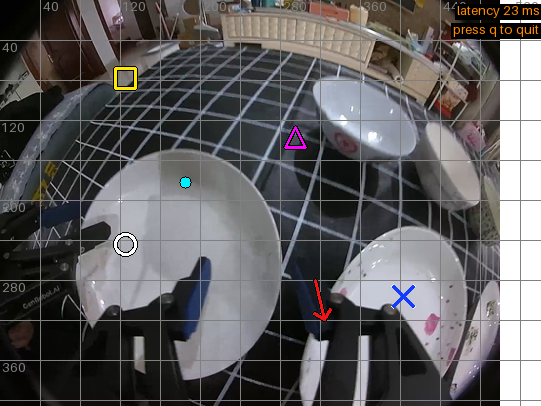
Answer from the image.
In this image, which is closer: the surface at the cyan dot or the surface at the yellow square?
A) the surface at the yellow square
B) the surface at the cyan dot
B
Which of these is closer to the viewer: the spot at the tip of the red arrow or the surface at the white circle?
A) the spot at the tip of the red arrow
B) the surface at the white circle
A
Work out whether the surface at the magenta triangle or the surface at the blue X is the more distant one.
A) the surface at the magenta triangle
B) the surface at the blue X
A
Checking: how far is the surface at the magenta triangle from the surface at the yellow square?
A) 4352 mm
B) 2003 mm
B
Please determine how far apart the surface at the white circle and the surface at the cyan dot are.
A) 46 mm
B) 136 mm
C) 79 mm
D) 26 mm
C
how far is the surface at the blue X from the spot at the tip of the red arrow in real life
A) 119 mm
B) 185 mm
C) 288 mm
A
